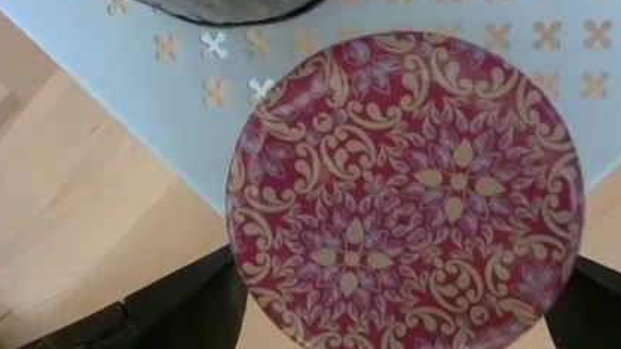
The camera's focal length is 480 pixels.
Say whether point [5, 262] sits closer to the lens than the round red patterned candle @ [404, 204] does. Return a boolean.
False

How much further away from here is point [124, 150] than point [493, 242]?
21.7cm.

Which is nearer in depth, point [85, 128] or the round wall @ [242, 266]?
The round wall @ [242, 266].

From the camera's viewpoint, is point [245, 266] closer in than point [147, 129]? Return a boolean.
True

